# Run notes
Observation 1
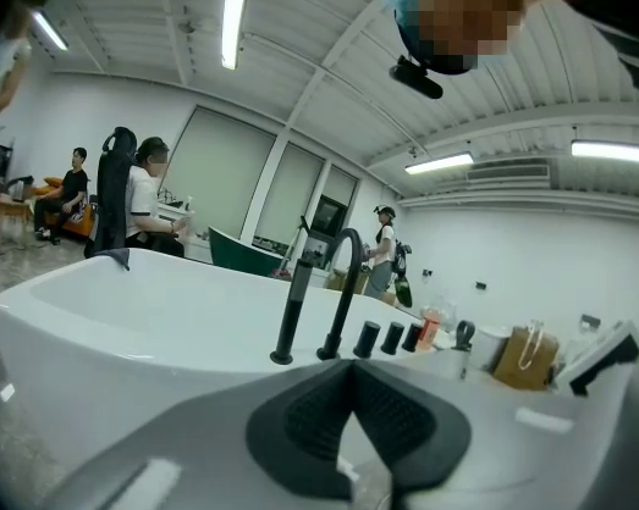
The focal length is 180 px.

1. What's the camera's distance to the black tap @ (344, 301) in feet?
1.2 ft
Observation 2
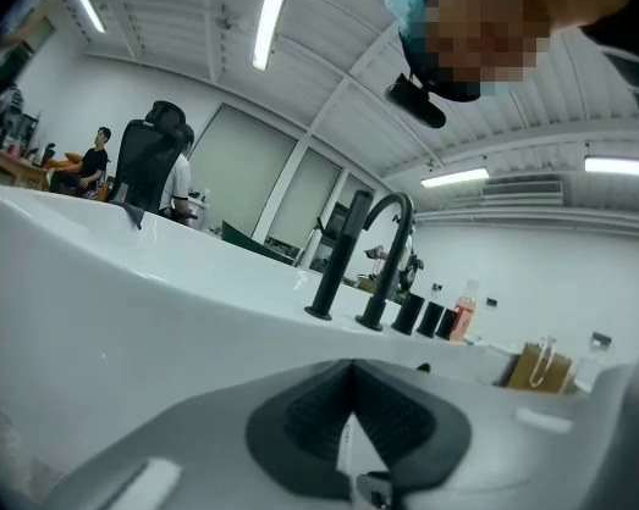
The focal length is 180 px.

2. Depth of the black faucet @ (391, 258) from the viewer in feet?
1.0 ft
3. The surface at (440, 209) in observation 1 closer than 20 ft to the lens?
Yes
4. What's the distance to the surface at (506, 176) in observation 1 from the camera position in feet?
5.5 ft
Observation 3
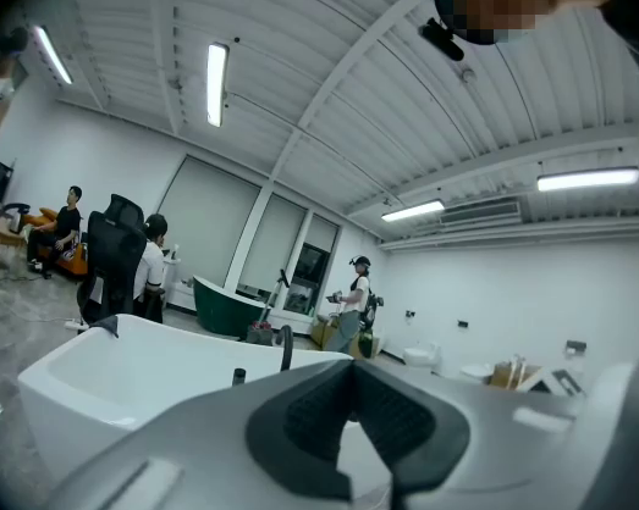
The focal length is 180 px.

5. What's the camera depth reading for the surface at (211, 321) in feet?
7.4 ft
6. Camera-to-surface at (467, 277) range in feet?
8.1 ft
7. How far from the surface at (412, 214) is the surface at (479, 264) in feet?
4.8 ft
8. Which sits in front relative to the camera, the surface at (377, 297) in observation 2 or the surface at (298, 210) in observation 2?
The surface at (377, 297) in observation 2
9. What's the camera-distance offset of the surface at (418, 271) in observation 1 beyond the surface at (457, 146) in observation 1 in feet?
4.6 ft
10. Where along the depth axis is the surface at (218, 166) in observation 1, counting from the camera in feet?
8.9 ft
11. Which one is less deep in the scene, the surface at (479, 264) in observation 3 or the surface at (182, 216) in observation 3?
The surface at (479, 264) in observation 3
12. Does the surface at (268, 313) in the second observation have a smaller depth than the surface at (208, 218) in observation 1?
Yes
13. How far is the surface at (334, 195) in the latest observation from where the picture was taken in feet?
11.5 ft
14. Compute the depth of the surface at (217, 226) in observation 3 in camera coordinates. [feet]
9.9 ft
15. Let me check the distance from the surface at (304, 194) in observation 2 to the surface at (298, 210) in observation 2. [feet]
1.0 ft
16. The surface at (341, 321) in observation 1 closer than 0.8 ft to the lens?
No
